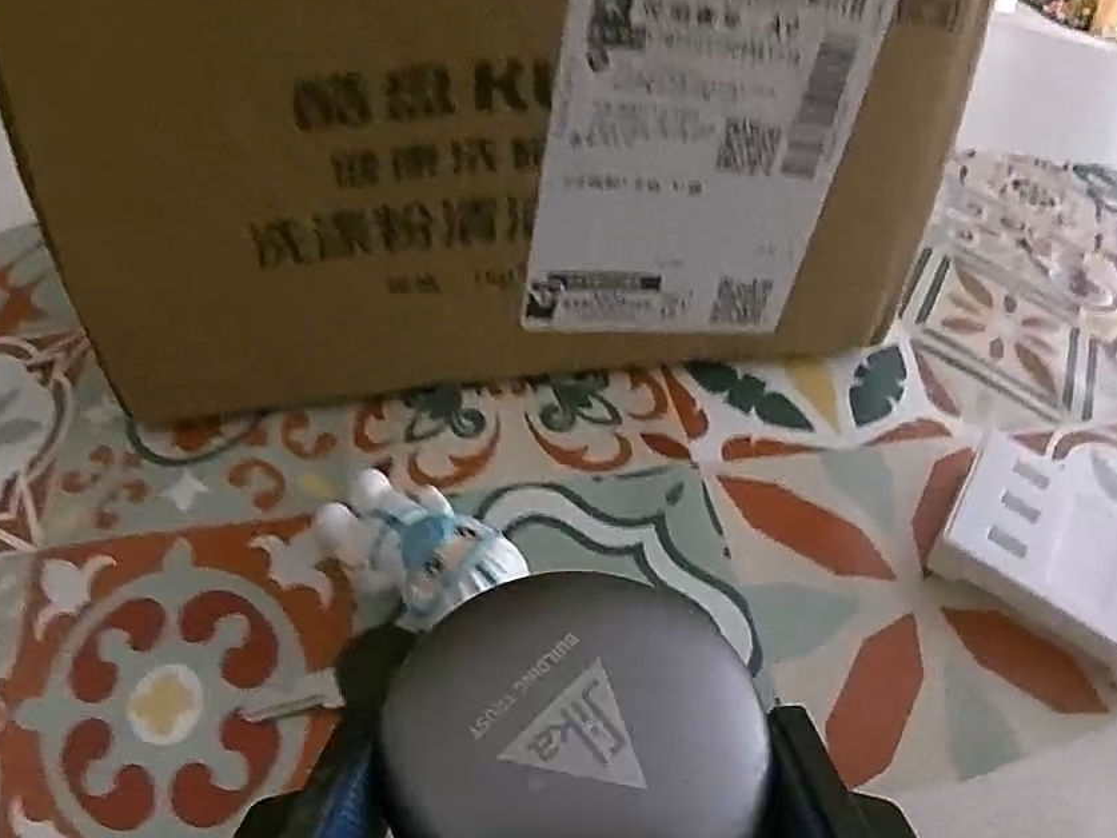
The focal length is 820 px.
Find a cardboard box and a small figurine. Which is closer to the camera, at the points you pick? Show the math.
Cardboard box: at (282, 52), depth ≈ 14.1 cm
Small figurine: at (399, 541), depth ≈ 17.6 cm
Comparison: 14.1 < 17.6
Closer: cardboard box
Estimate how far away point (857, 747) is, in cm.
17.3
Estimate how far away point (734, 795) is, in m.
0.098
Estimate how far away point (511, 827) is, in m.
0.096
